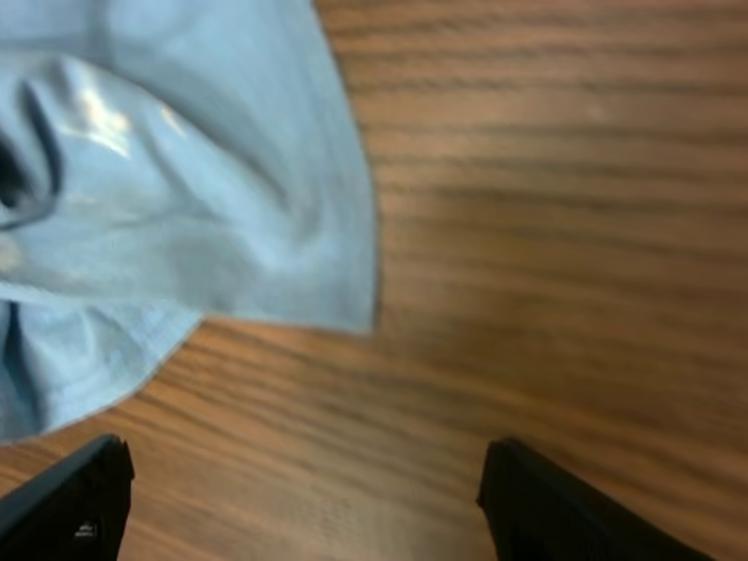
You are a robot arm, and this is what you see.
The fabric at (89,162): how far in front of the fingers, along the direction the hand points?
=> About 0.098 meters.
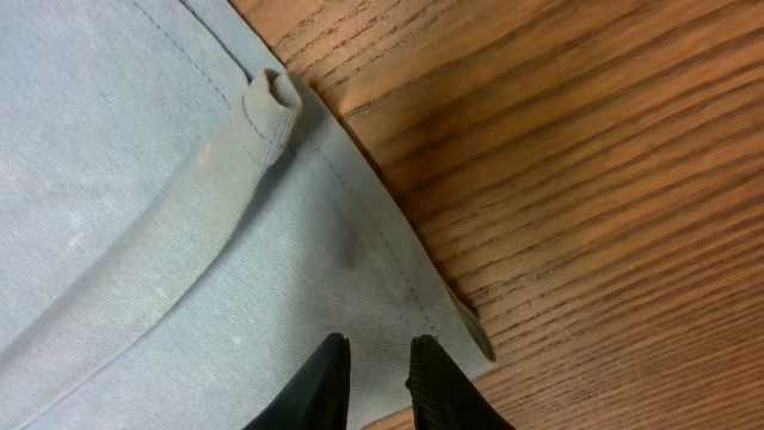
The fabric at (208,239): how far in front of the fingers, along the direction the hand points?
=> About 0.033 meters.
